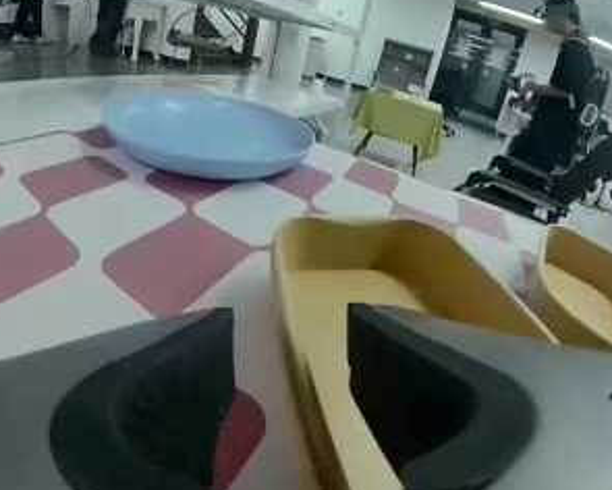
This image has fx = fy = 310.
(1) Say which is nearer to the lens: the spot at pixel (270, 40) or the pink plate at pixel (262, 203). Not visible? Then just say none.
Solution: none
(2) Quick one: depth of the spot at pixel (106, 198), in metres?
Solution: 0.222
